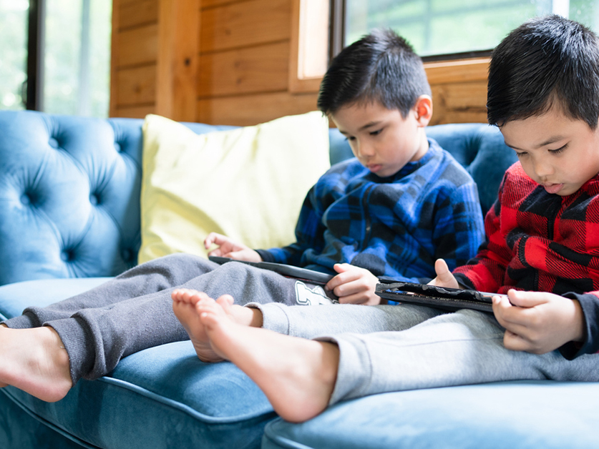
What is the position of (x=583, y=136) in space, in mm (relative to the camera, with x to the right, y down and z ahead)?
(377, -117, 837)

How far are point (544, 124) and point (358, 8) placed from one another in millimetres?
1201

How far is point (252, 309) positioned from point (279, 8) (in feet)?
4.57

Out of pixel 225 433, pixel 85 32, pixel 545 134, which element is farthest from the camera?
pixel 85 32

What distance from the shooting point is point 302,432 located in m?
0.61

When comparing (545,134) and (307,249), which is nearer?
(545,134)

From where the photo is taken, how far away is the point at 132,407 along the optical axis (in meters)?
0.78

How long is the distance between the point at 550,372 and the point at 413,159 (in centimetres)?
56

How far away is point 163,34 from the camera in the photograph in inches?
84.7

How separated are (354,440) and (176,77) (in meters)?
1.80

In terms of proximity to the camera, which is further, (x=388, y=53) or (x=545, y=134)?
(x=388, y=53)

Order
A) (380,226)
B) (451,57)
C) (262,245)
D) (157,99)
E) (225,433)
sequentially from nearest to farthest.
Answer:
1. (225,433)
2. (380,226)
3. (262,245)
4. (451,57)
5. (157,99)

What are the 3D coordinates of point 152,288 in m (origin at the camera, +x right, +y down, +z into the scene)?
(-0.23, 0.10, 0.97)

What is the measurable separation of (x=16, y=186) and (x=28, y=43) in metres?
2.15

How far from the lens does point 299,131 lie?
1.48m

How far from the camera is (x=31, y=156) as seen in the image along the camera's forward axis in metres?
1.36

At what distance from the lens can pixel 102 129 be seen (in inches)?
59.1

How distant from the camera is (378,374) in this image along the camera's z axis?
638mm

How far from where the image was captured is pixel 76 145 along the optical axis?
1.45 meters

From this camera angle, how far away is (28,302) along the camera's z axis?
1.09 meters

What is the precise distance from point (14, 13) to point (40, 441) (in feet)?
10.1

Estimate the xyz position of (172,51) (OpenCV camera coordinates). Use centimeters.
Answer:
(-44, -60, 214)

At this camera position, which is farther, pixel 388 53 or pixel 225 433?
pixel 388 53
